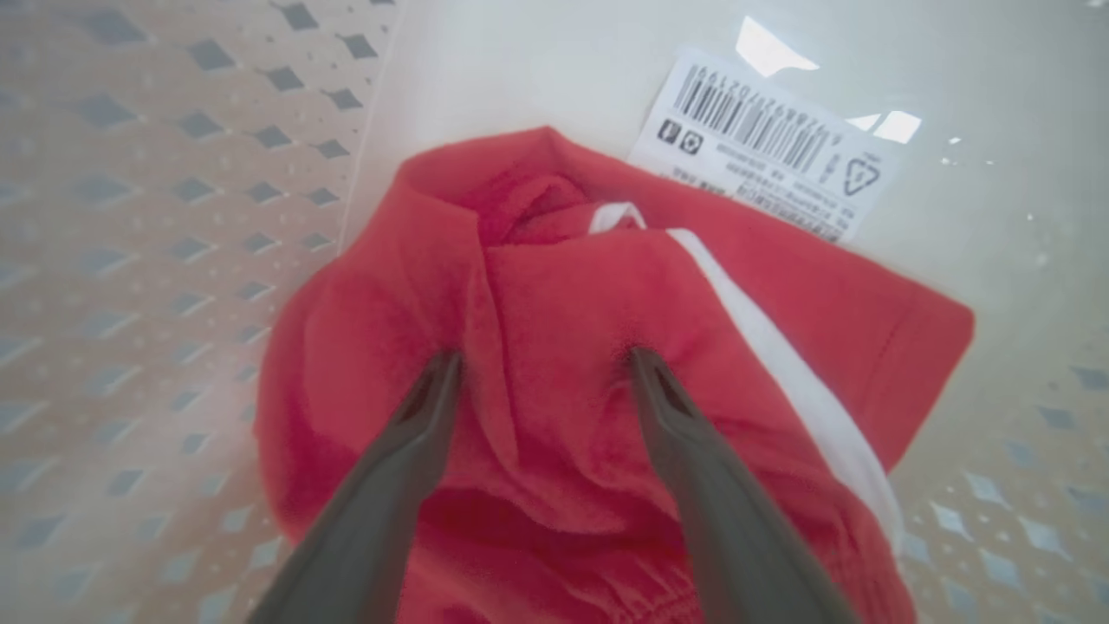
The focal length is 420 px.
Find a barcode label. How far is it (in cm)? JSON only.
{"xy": [762, 139], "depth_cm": 14.1}
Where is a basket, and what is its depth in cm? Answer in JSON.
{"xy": [174, 174], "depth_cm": 9.3}
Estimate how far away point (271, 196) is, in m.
0.121
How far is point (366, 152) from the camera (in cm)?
14.2
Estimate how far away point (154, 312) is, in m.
0.101
